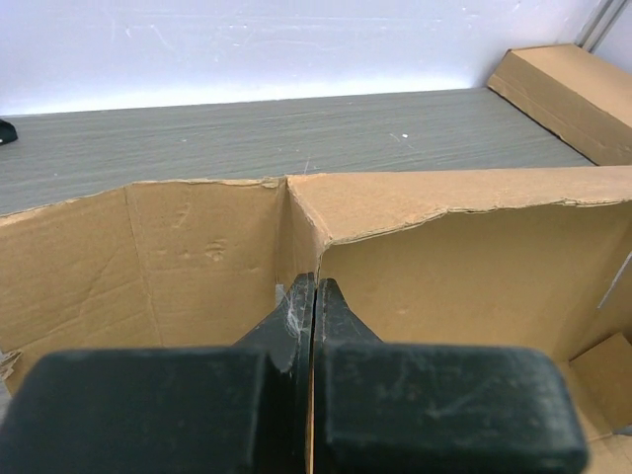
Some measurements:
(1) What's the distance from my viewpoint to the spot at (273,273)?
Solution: about 20cm
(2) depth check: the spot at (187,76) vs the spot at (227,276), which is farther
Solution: the spot at (187,76)
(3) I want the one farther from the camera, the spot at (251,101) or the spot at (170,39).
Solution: the spot at (251,101)
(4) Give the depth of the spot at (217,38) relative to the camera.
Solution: about 47cm
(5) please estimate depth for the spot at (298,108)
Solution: about 53cm
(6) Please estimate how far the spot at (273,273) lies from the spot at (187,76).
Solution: about 39cm
